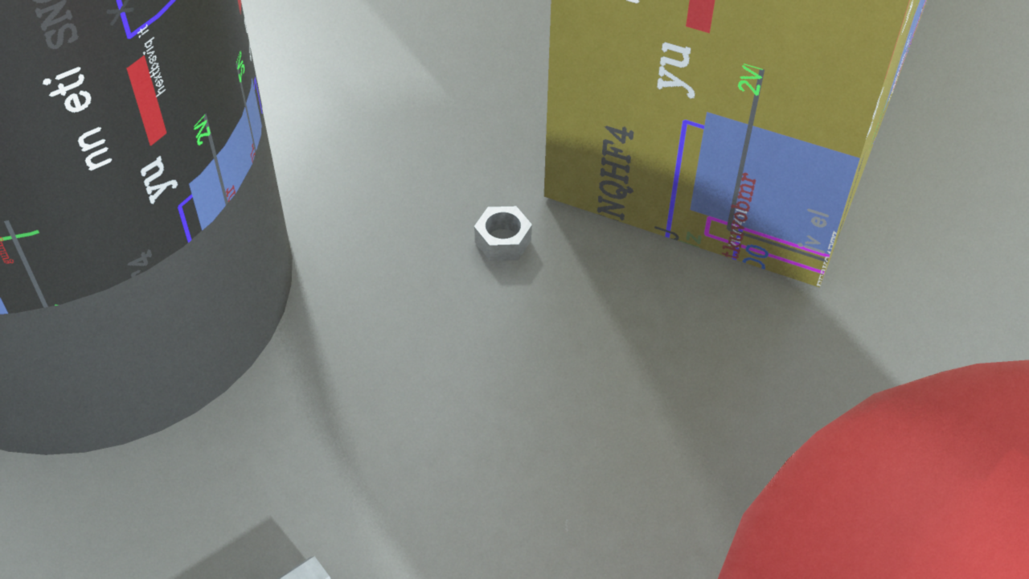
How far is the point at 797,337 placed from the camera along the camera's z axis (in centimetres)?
23.8

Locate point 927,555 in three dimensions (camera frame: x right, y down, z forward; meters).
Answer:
(0.043, 0.027, 0.133)

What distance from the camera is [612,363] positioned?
235mm

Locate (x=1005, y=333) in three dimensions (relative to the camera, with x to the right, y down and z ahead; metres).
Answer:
(0.091, 0.008, 0.239)

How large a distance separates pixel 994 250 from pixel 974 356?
1.07 inches

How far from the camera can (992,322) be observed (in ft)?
0.79

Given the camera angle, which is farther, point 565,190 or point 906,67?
point 906,67

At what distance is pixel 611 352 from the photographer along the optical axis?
0.24 m

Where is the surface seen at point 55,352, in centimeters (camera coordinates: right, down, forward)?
(-7.1, 1.0, 20.0)

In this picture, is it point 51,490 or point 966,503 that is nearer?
point 966,503

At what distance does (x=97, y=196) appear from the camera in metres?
0.18

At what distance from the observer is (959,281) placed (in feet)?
0.81

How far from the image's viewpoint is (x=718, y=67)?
215 mm

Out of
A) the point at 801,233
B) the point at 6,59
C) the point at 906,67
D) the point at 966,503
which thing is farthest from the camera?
the point at 906,67

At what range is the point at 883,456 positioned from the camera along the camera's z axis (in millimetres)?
145

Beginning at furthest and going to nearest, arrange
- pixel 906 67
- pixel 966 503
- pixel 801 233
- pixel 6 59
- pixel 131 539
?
1. pixel 906 67
2. pixel 801 233
3. pixel 131 539
4. pixel 6 59
5. pixel 966 503

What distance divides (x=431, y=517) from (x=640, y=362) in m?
0.05

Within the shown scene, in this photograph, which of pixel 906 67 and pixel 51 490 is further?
pixel 906 67

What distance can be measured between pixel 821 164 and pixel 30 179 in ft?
0.42

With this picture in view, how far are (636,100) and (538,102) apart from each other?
0.168 feet

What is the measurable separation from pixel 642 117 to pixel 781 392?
5.5 cm

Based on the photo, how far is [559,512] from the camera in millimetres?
216
